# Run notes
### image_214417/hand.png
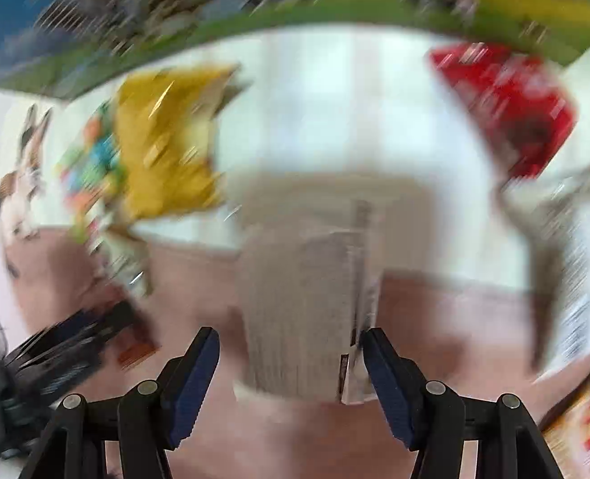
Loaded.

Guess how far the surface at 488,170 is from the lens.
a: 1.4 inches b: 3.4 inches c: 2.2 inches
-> b
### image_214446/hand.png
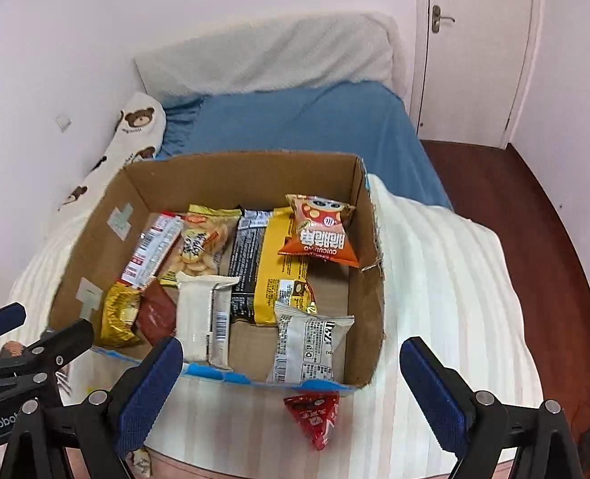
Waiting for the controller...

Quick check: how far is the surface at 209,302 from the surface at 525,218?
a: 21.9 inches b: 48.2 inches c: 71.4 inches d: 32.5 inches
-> c
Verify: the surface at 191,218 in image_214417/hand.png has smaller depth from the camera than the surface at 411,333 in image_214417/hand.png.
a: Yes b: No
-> b
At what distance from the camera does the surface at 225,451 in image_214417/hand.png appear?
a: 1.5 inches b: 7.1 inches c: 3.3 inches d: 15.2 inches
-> b
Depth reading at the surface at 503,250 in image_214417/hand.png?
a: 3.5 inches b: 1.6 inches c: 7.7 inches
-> a
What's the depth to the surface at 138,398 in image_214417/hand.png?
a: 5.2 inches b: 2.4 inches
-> b
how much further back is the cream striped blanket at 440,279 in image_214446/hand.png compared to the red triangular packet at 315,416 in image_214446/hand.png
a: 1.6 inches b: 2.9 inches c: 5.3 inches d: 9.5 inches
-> b
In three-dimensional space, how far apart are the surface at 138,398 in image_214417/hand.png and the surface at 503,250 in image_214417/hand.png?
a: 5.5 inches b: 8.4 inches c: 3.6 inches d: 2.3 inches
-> a
